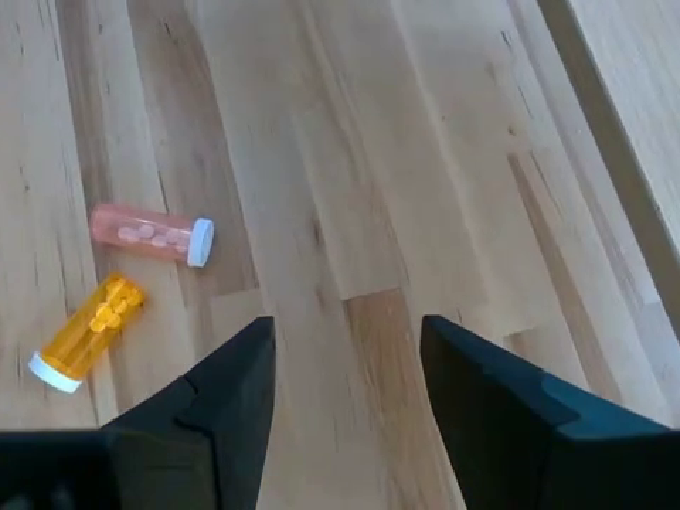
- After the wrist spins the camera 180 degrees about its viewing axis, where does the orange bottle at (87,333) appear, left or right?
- Right
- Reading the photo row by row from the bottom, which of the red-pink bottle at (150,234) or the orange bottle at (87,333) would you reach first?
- The orange bottle
